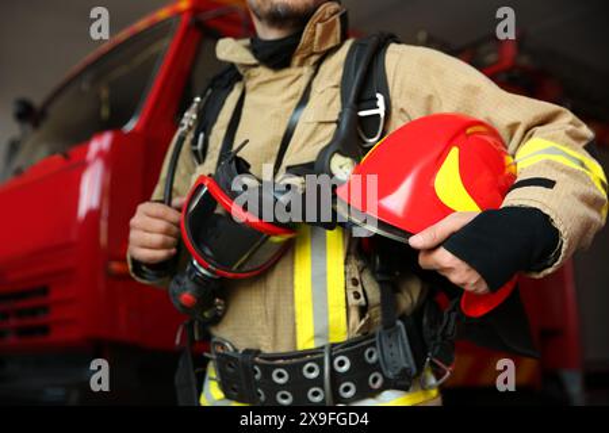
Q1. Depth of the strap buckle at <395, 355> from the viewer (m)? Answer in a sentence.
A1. The camera depth at the strap buckle at <395, 355> is 1.52 metres.

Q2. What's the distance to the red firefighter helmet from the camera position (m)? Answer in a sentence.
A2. The distance from the camera to the red firefighter helmet is 1.42 metres.

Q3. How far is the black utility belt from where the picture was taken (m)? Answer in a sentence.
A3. The estimated depth of the black utility belt from the camera is 1.52 metres.

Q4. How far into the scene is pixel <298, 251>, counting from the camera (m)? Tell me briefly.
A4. Pixel <298, 251> appears at a camera distance of 1.59 metres.

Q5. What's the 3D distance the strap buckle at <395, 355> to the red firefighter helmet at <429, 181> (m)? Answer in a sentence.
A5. The 3D distance between the strap buckle at <395, 355> and the red firefighter helmet at <429, 181> comes to 0.29 metres.

